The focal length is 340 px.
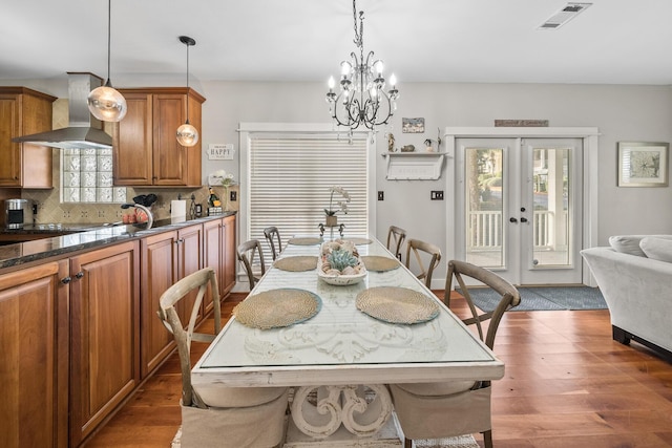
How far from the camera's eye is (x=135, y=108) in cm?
361

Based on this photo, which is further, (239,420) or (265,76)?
(265,76)

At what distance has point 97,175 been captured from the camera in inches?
159

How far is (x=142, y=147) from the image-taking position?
3.63 meters

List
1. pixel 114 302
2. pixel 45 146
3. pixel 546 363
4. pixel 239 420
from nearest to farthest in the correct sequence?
pixel 239 420 < pixel 114 302 < pixel 546 363 < pixel 45 146

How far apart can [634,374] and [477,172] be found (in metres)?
2.59

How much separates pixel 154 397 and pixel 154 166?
8.24 ft

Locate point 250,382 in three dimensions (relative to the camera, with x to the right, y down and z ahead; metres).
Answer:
(-0.20, 0.37, 0.79)

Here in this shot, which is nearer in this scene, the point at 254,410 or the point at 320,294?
the point at 254,410

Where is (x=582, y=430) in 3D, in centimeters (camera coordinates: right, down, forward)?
(124, 104, 169)

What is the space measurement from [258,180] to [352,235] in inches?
55.9

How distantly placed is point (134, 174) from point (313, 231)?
2.06m

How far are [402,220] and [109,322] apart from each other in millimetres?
3179

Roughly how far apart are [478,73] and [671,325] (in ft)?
9.67

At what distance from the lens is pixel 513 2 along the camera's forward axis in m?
2.52

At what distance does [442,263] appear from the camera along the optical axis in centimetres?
415

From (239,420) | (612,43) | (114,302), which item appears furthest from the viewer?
(612,43)

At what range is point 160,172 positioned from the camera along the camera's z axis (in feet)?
12.0

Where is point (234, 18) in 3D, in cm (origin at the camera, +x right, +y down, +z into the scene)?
(-81, -165, 270)

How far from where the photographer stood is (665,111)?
13.8 feet

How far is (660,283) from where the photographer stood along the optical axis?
2.18 meters

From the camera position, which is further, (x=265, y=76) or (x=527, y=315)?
(x=265, y=76)

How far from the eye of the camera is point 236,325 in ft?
3.49
